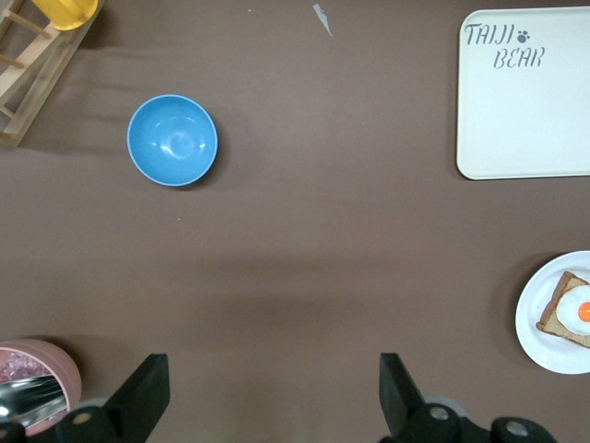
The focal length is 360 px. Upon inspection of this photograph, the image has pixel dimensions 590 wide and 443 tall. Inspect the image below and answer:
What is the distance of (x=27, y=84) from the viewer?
55.7cm

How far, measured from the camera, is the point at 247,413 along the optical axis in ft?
2.144

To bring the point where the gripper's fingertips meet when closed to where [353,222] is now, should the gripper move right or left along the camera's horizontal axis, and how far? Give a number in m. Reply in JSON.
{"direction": "right", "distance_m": 0.105}

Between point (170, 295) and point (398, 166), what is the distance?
1.475 feet

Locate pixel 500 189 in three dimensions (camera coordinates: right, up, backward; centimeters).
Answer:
(34.6, 6.2, -60.7)

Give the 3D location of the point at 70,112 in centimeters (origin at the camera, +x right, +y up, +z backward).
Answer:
(-36.8, 18.3, -57.2)

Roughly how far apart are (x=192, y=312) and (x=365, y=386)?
13.43 inches

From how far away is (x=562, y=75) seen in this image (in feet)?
1.904

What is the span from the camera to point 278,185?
59.7cm

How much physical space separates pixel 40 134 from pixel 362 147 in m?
0.527

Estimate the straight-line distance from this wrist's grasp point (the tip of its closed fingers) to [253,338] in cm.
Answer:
49.4

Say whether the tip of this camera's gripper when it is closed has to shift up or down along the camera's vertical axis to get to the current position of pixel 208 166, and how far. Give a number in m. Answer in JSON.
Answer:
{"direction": "up", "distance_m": 0.152}

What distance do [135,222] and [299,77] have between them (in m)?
0.362

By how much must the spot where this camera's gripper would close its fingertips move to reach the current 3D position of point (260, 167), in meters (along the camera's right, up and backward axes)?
(-0.052, 0.158, -0.428)

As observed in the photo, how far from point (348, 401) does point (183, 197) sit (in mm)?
470

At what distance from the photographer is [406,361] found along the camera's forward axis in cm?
64.6

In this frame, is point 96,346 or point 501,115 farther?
point 96,346

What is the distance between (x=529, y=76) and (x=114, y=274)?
770 millimetres

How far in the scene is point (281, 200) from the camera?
1.970 ft

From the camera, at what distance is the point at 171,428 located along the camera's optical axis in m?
0.654

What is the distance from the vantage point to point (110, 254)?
1.990ft

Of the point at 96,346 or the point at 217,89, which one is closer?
the point at 217,89

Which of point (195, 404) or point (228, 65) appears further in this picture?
point (195, 404)

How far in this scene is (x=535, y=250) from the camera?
62.3 centimetres

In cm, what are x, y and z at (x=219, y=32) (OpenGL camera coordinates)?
(-12.4, 30.5, -56.0)
